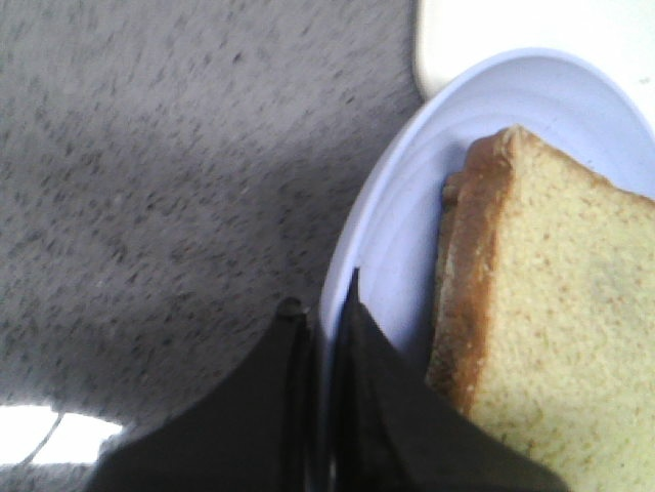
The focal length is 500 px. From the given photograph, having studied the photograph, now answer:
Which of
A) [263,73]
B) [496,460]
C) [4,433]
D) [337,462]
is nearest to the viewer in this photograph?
[496,460]

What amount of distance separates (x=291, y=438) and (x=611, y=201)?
0.445ft

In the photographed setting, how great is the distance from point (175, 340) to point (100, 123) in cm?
8.7

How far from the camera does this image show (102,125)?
0.193 meters

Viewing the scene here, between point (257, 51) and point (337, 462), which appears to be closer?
point (337, 462)

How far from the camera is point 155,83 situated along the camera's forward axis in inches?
7.93

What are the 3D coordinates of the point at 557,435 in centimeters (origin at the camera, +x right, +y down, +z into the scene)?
(6.2, 5.8, 13.8)

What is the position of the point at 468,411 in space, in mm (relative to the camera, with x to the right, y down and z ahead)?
(36, 48, 129)

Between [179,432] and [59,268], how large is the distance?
0.139 meters

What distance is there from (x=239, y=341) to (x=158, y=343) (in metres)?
0.030

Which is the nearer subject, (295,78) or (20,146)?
(20,146)

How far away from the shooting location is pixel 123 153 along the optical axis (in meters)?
0.194

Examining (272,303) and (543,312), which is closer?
(543,312)

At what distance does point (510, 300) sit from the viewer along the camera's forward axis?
0.460 feet

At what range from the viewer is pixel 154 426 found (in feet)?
0.594

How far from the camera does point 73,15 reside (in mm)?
197

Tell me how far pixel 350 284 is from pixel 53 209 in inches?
4.92

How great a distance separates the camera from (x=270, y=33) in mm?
219

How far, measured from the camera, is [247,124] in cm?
20.9

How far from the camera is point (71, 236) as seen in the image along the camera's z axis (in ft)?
0.603

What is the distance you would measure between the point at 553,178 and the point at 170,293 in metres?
0.139

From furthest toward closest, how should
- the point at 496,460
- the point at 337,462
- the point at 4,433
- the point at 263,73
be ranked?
the point at 263,73 → the point at 4,433 → the point at 337,462 → the point at 496,460

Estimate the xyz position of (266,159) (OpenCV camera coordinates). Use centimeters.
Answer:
(-2.6, -2.7, 20.9)
